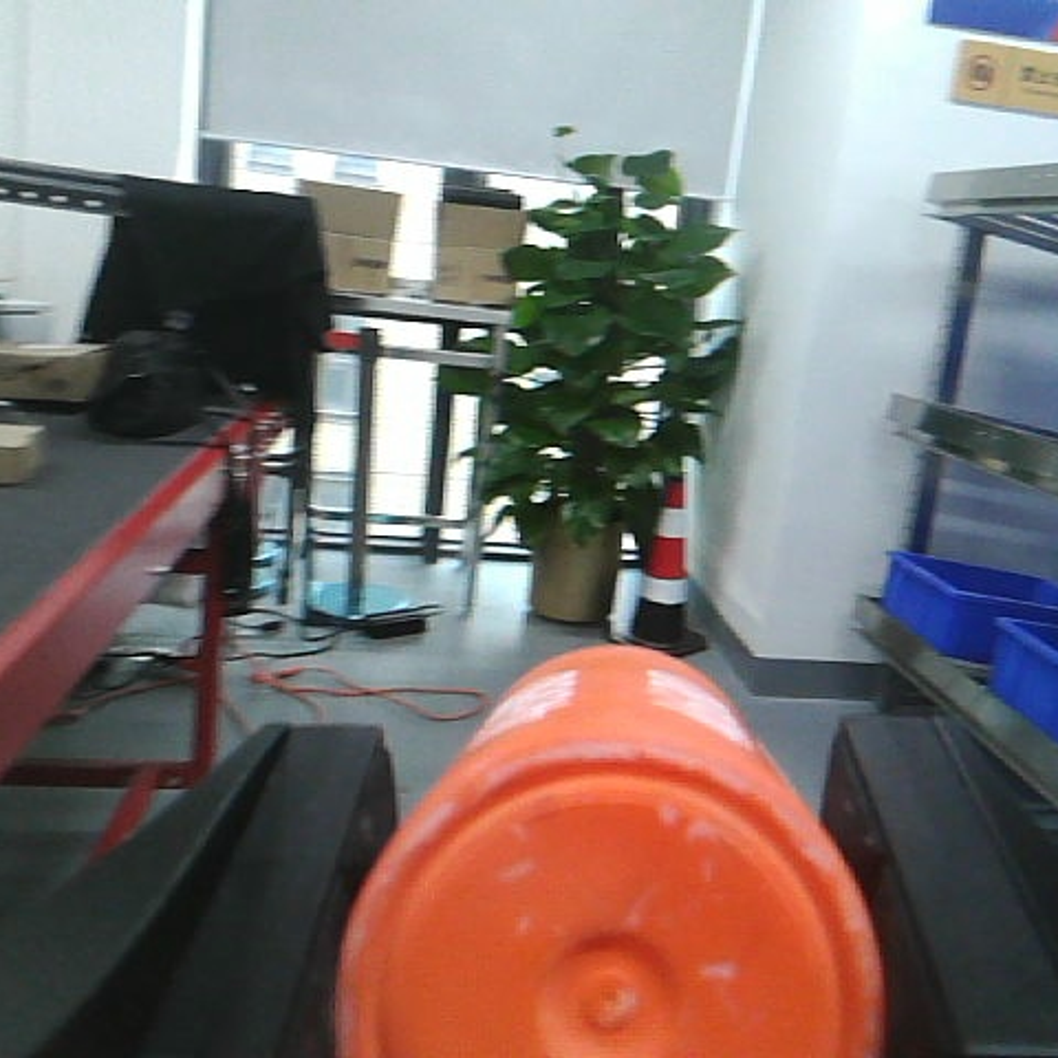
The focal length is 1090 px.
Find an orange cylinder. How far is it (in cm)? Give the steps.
Location: (613, 882)
Opposite edges: (384, 851), (836, 851)
Span in pixels = 836 - 384 = 452 px
Real span ≈ 3.7 cm
Distance = focal length * real span / span in pixels = 1090 * 3.7 / 452 = 8.9 cm
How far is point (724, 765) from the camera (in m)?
0.09
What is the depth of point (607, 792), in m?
0.09
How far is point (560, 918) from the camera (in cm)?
8.7
